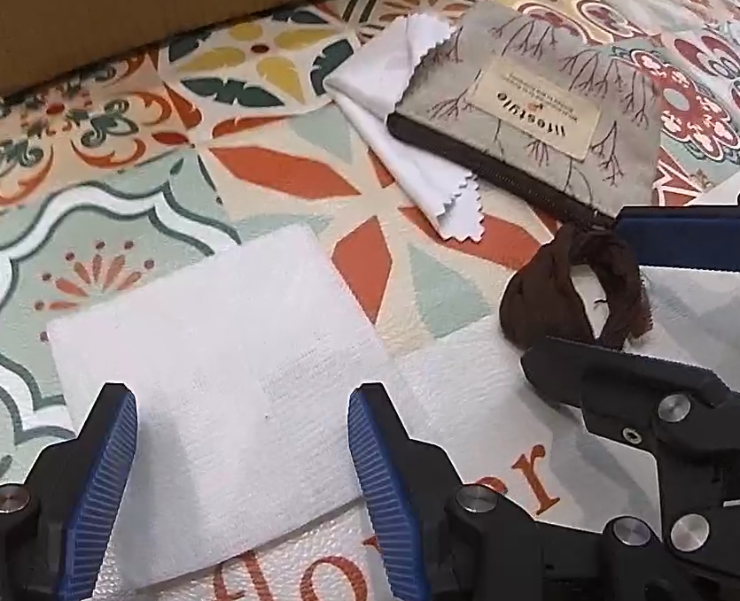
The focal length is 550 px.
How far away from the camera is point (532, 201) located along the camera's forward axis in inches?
6.98

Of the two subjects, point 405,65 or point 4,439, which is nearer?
point 4,439

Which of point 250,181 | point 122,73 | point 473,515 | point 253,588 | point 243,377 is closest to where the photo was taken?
point 473,515

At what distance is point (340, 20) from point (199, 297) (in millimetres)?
161

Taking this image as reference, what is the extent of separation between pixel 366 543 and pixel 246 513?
0.093ft

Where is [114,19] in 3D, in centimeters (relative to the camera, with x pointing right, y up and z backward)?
(-9.9, 11.5, -18.1)

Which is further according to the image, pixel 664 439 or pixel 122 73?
pixel 122 73

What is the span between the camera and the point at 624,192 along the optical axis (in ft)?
0.572

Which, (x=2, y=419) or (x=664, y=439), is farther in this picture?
(x=2, y=419)

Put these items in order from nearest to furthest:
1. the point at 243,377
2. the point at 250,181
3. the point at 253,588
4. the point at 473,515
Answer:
the point at 473,515 → the point at 253,588 → the point at 243,377 → the point at 250,181

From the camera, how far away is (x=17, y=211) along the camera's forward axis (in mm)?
153

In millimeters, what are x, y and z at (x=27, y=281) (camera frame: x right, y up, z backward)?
(-102, 4, -141)

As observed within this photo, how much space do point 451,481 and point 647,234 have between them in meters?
0.101

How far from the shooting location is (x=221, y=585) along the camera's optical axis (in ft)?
0.354

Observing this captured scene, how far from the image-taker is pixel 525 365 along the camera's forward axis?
13.7cm

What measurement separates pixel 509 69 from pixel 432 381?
0.122 meters

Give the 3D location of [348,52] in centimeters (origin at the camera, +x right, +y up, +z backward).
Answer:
(-0.6, 10.5, -21.7)

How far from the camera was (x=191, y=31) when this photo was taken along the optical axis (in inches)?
8.48

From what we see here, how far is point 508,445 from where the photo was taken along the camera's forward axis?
0.135 m

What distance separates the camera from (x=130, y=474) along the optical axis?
117 millimetres

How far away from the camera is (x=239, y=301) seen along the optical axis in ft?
0.478

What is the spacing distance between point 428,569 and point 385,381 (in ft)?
0.225

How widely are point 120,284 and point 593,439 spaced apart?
140mm
